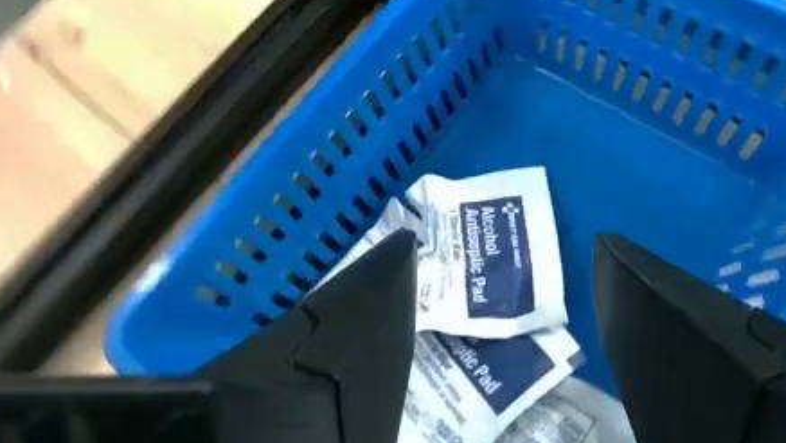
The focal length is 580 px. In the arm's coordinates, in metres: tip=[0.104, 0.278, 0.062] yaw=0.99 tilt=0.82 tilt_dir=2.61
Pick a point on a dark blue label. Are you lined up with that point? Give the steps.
Dark blue label: at (504, 364)
Going straight down, the gripper lands at: (497, 320)
Gap right in the picture: about 0.002 m
Gap up in the picture: about -0.011 m
Picture right, in the arm's axes = (cos(yaw), sin(yaw)) = (cos(0.99), sin(0.99)) = (0.549, 0.836)
Picture up, in the arm's axes = (-sin(yaw), cos(yaw)) = (-0.836, 0.549)
Move = gap right * picture right + gap up * picture up = 0.002 * (0.549, 0.836) + (-0.011) * (-0.836, 0.549) = (0.010, -0.004) m
Target = tip + move = (0.104, 0.278) + (0.010, -0.004) = (0.114, 0.274) m
Length of the move = sqrt(0.010^2 + (-0.004)^2) = 0.011 m
Lined up (within 0.02 m)? 0.011 < 0.02, so yes
